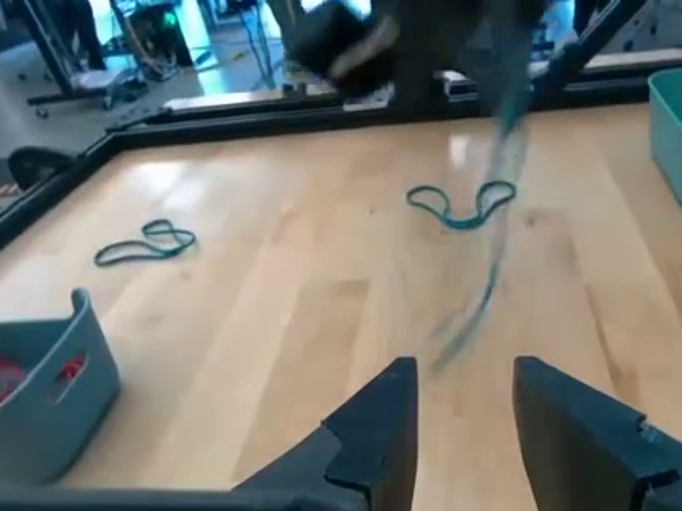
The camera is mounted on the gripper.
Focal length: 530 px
**Question:** Dragging the dark teal-blue basket located at (17,446) to the left in the image: away from the centre or toward the centre?
**Answer:** Away from the centre.

**Question:** Was the camera aimed too far right to have the dark teal-blue basket located at (17,446) centred?
**Answer:** Yes.

